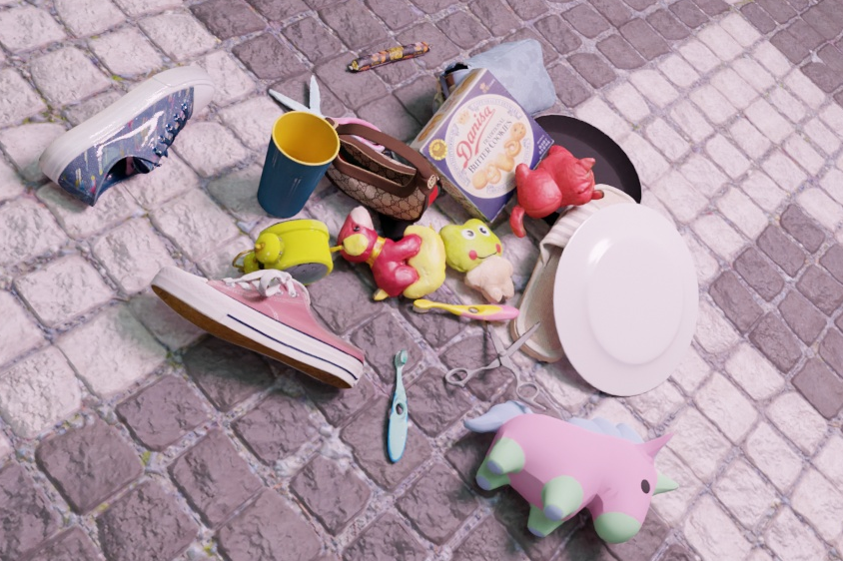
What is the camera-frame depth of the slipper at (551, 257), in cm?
117.4
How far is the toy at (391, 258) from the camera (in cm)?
109.1
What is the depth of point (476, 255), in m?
1.130
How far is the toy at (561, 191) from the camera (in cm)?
117.0
